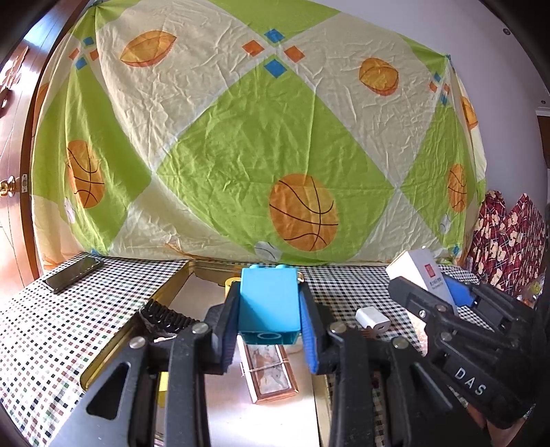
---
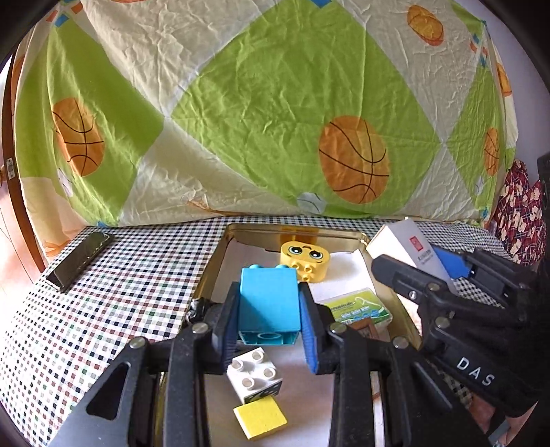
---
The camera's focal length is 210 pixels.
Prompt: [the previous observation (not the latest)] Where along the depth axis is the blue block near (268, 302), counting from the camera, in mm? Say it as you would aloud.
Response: one hundred four millimetres

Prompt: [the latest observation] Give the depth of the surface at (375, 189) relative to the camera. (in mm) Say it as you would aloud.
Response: three hundred fifty-eight millimetres

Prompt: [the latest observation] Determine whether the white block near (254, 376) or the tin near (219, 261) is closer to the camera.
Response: the white block

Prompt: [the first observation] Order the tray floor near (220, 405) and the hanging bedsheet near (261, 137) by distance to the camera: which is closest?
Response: the tray floor

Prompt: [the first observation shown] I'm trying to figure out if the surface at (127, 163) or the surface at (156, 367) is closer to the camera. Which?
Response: the surface at (156, 367)

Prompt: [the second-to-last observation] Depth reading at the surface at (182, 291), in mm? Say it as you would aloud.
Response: three hundred five millimetres

